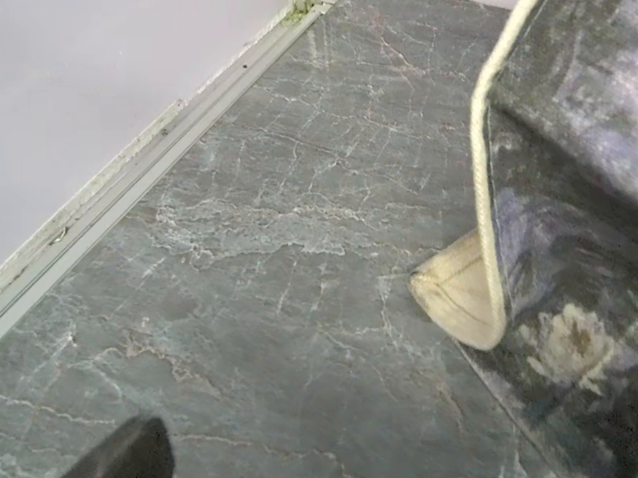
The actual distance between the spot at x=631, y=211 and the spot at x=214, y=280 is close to 181 millimetres.
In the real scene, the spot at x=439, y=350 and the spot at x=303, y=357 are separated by 55 millimetres, point to point.
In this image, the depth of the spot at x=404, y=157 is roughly 293 millimetres.
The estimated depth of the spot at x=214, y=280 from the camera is 256 millimetres.
